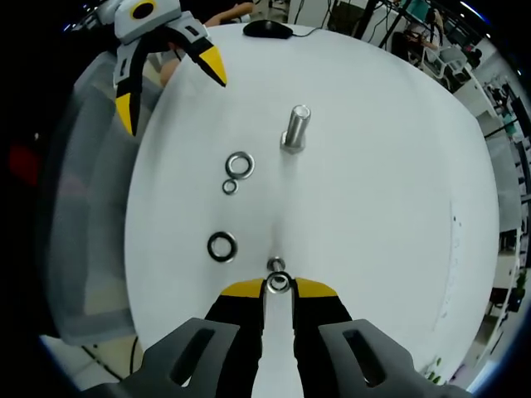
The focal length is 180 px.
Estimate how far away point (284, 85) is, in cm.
23.2
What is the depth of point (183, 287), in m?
0.183
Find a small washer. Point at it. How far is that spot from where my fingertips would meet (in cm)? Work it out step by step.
Where the fingertips would meet: pixel (277, 283), depth ≈ 12.5 cm
Small washer: pixel (238, 155), depth ≈ 20.9 cm
Forward = object depth - fingertip depth = 20.9 - 12.5 = 8.4 cm
Right of the fingertips ≈ -4.5 cm
Down from the fingertips ≈ -12.0 cm
Distance = √(forward² + right² + down²) = √(8.4² + (-4.5)² + (-12.0)²) = 15.3 cm
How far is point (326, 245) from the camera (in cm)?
19.7
